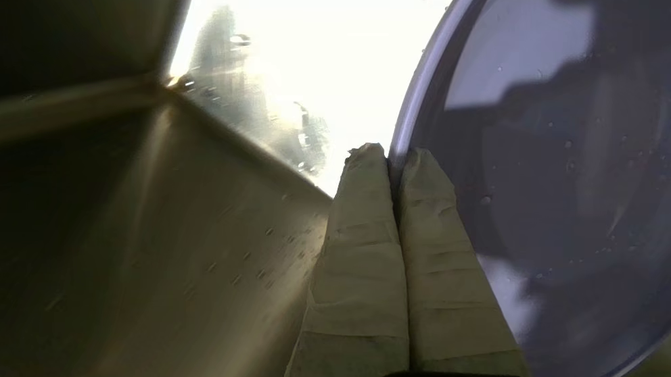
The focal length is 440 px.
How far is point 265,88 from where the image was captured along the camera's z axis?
1.077 ft

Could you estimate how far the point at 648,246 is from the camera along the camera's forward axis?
0.18 m

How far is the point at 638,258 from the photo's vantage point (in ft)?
0.60

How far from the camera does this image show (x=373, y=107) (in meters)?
0.31

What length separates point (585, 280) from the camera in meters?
0.18
